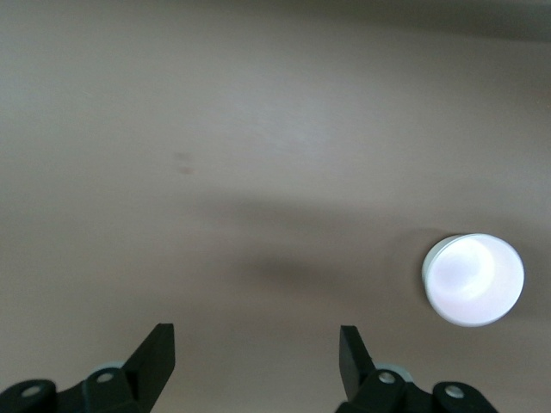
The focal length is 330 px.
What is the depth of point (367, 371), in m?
0.11
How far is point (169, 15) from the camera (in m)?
0.43
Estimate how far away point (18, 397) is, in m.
0.10
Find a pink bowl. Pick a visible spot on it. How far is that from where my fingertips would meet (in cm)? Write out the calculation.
Where the fingertips would meet: at (257, 336), depth ≈ 16.4 cm
Pink bowl: at (474, 279), depth ≈ 45.6 cm
Forward = object depth - fingertip depth = 45.6 - 16.4 = 29.2 cm
Right of the fingertips ≈ 28.1 cm
Down from the fingertips ≈ 3.3 cm
Total distance = sqrt(forward^2 + right^2 + down^2) = sqrt(29.2^2 + 28.1^2 + 3.3^2) = 40.7 cm
